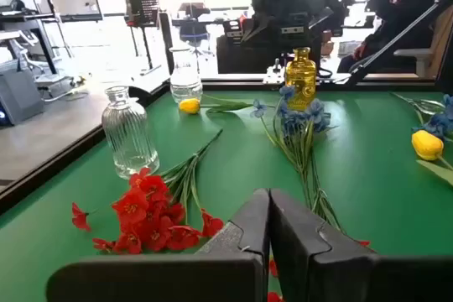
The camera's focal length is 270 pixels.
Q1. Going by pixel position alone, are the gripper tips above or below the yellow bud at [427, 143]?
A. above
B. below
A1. B

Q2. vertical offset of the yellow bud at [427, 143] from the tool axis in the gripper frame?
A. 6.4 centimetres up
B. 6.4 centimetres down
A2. B

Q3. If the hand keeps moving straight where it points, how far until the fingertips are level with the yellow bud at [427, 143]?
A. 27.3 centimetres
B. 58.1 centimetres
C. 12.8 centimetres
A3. A

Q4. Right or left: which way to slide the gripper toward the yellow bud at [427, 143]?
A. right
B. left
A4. A

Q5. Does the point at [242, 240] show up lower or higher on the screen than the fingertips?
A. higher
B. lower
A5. B

